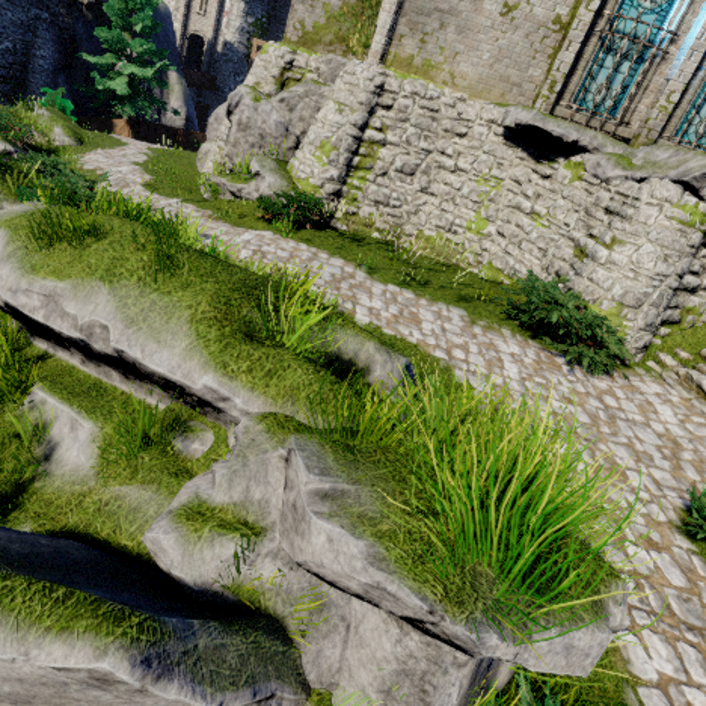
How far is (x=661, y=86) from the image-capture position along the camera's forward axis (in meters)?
13.7

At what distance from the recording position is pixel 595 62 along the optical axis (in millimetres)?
13569

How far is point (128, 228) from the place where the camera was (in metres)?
5.86

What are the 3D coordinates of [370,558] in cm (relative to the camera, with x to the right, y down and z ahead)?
(8, 119, 290)

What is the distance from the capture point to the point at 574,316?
983 centimetres

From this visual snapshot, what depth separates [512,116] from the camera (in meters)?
12.8

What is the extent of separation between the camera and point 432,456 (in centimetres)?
322

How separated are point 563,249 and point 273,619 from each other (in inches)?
444

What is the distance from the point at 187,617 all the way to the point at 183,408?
267cm

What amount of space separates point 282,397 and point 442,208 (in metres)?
11.3

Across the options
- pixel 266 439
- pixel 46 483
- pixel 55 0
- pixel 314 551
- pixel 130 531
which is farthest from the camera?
pixel 55 0

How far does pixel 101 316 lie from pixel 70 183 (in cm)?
582

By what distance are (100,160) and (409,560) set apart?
17390mm

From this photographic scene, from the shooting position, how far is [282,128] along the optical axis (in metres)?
14.5

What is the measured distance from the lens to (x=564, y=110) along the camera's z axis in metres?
13.9

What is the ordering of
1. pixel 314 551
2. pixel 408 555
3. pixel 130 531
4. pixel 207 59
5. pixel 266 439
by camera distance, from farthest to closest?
pixel 207 59
pixel 130 531
pixel 266 439
pixel 314 551
pixel 408 555

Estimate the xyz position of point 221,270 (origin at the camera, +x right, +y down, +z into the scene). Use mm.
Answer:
(-1561, -971, 5473)

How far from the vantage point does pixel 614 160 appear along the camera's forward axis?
1165cm

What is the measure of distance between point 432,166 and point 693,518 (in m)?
10.7

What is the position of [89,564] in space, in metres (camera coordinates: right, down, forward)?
(-1.90, 1.52, 3.37)

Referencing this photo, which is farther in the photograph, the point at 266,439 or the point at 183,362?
the point at 183,362

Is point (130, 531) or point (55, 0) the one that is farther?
point (55, 0)

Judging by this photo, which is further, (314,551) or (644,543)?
(644,543)
